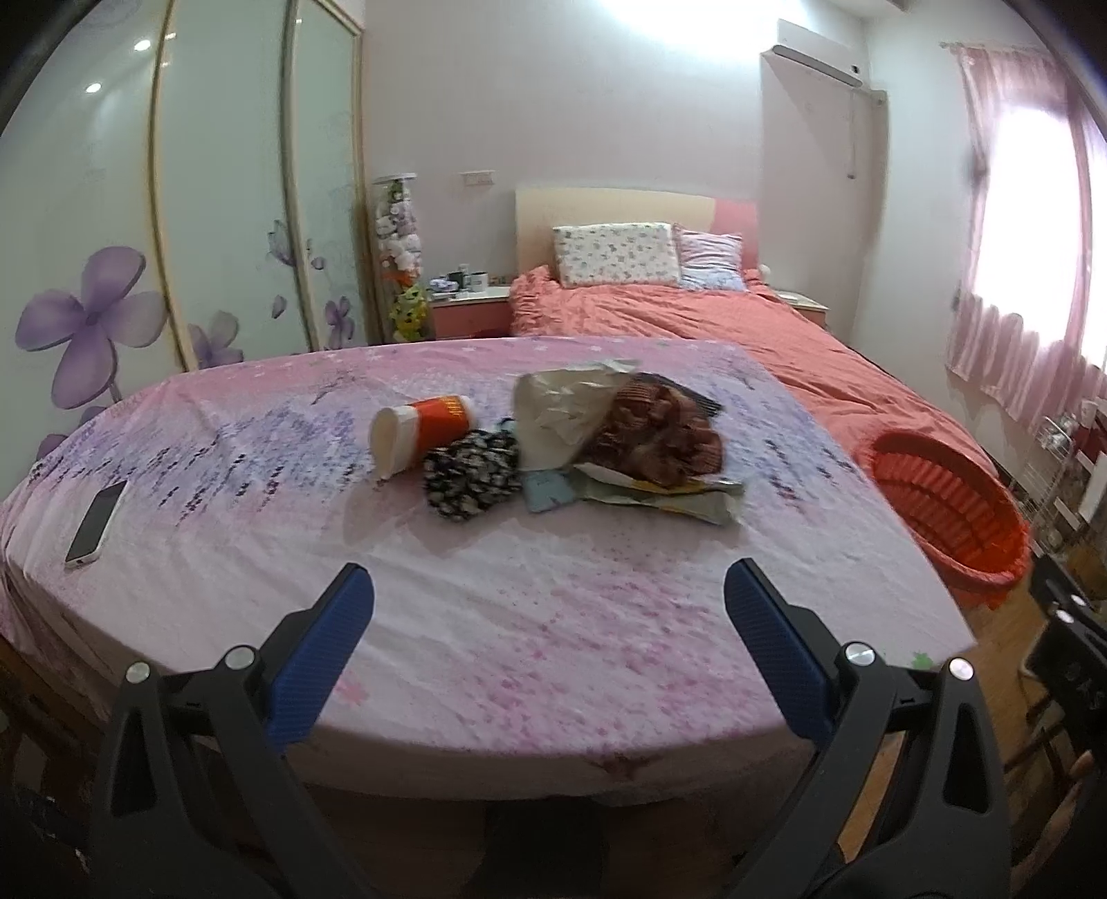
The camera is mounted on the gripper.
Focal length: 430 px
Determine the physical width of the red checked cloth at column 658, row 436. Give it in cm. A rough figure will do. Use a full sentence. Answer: For the red checked cloth at column 658, row 436, the width is 9cm.
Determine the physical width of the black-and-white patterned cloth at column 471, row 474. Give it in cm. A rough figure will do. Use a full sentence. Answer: For the black-and-white patterned cloth at column 471, row 474, the width is 5cm.
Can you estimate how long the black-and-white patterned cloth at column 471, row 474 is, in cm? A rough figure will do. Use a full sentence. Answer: Based on the photo, the length of the black-and-white patterned cloth at column 471, row 474 is estimated at 8cm.
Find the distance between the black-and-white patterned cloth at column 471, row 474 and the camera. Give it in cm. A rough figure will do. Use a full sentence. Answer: The estimated depth of the black-and-white patterned cloth at column 471, row 474 from the camera is 29cm.
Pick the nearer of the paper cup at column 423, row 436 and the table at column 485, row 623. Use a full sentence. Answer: For the paper cup at column 423, row 436 versus the table at column 485, row 623, closer to the camera is the table.
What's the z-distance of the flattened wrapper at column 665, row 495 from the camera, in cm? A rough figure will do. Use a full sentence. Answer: In this image, the depth of the flattened wrapper at column 665, row 495 is roughly 30cm.
